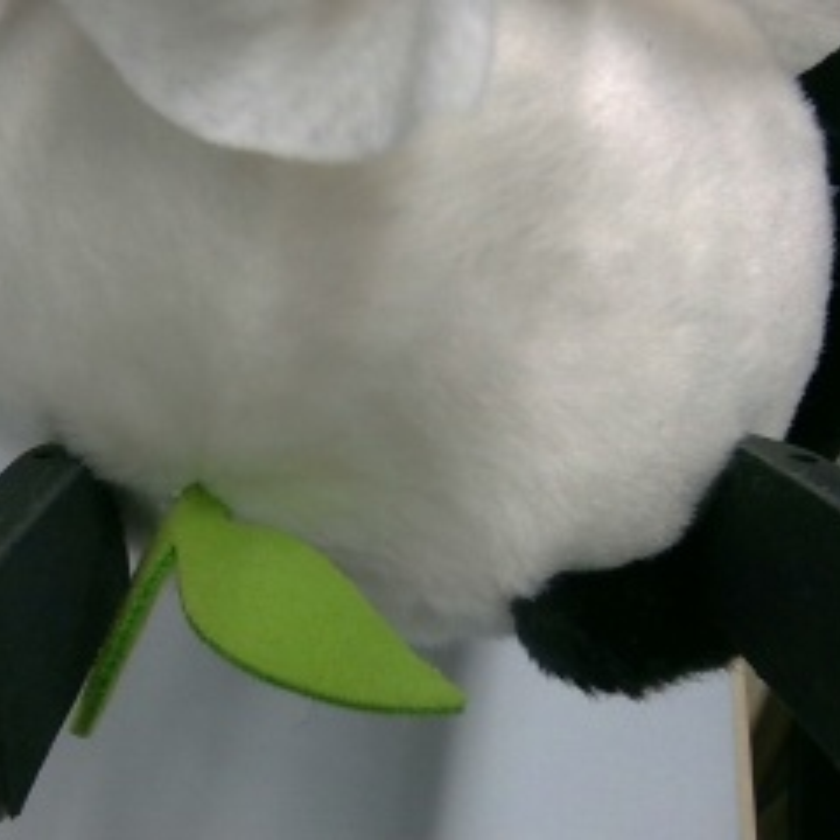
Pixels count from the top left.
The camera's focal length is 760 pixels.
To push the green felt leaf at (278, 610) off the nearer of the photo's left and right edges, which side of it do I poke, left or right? Right.
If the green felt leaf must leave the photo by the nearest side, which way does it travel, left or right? Left.
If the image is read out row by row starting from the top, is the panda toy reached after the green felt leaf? No.
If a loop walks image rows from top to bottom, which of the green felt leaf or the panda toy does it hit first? The panda toy.
